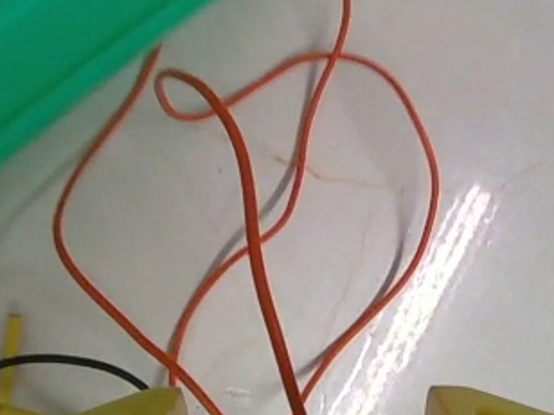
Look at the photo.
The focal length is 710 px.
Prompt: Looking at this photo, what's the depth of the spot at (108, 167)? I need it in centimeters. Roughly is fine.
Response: 17

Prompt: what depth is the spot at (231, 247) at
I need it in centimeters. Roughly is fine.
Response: 18

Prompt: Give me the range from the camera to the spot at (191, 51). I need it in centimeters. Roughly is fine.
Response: 18

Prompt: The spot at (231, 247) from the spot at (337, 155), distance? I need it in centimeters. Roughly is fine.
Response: 4

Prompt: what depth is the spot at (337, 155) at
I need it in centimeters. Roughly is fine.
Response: 19

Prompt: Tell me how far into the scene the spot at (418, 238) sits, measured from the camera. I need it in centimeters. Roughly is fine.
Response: 19

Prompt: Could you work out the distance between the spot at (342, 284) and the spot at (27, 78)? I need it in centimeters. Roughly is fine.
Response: 9

